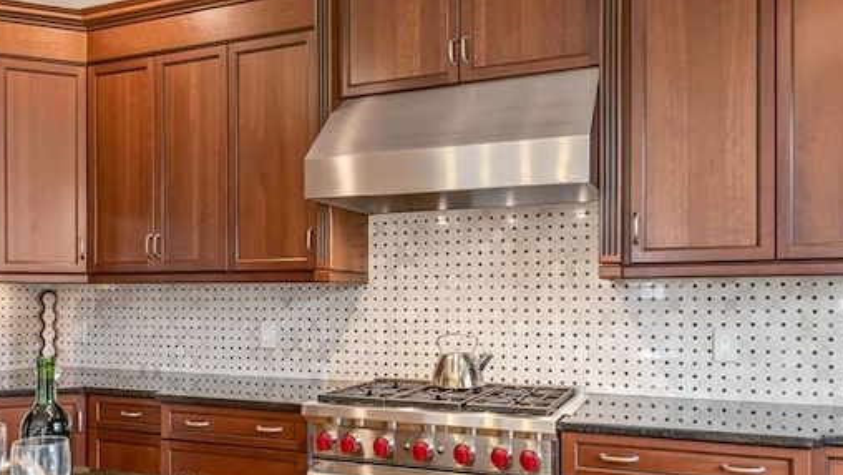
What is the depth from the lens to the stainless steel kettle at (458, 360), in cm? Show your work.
Edges: (437, 357), (492, 357)
True size across the view ≈ 21.6 cm
Apparent size = 492 - 437 = 55 px
Focal length ≈ 760 px
Depth = focal length · true size / apparent size = 760 · 21.6 / 55 = 298.5 cm
